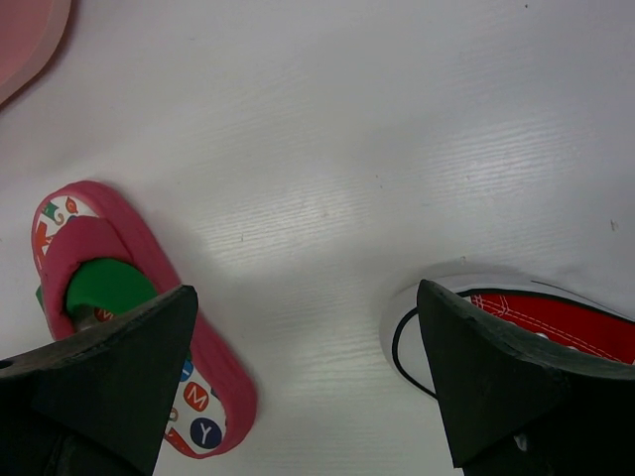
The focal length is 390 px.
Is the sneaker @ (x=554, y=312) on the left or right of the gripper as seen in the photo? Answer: Right
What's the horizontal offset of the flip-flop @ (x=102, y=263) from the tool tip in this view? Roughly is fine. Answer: Left: 6 inches
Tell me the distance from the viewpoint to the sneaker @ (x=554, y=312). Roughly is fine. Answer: 9 inches
